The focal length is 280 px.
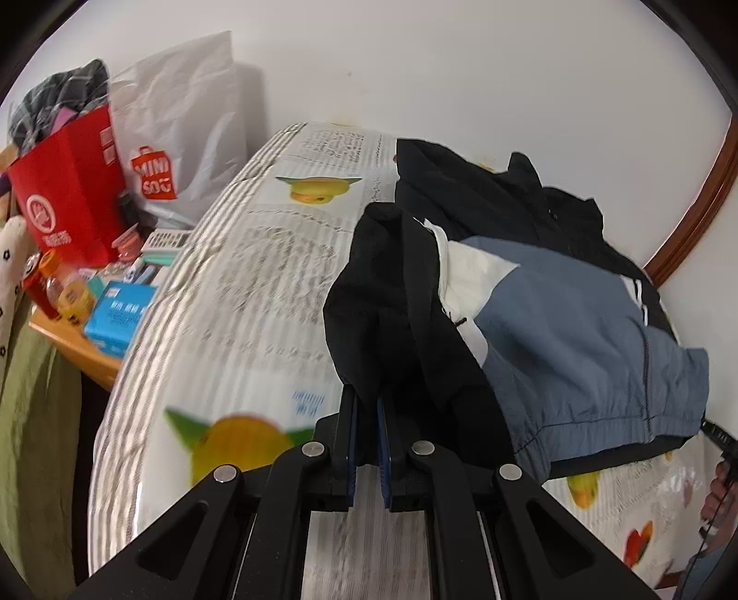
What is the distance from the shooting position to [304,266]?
0.20 metres

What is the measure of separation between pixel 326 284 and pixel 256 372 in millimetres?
76

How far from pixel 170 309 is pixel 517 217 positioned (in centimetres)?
33.3

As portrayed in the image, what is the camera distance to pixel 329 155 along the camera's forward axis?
30.3 cm

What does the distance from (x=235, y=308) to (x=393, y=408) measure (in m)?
0.12

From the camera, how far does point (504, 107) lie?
0.32 m

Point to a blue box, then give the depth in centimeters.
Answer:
(120, 318), 24.9 centimeters

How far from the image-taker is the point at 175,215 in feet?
1.22

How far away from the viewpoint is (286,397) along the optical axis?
0.14m

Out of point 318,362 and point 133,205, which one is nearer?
point 318,362

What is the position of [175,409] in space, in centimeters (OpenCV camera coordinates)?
(-10.2, 4.9, 12.4)

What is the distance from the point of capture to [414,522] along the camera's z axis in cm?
12.1

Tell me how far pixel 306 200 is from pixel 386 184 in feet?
0.32

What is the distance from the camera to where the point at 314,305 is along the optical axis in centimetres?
18.0

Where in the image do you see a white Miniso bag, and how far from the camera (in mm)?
(184,134), 276 mm

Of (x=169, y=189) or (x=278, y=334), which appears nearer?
(x=278, y=334)

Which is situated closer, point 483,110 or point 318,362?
point 318,362

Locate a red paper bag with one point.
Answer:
(69,194)

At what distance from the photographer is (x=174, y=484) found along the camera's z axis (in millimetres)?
102

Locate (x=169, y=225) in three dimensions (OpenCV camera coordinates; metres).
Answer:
(-0.336, -0.163, 0.389)
